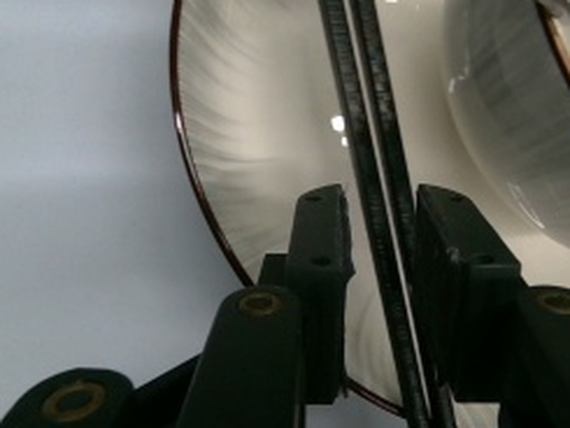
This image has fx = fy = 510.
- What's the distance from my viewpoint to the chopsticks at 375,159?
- Close to 10.3 centimeters.
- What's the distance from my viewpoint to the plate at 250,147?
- Close to 13.4 centimeters.
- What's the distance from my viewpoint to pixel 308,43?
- Close to 14.5 centimeters.
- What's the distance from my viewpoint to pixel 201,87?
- Close to 12.1 centimeters.
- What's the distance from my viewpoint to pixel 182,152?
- Close to 10.8 centimeters.
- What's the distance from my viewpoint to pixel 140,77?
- Close to 14.5 centimeters.
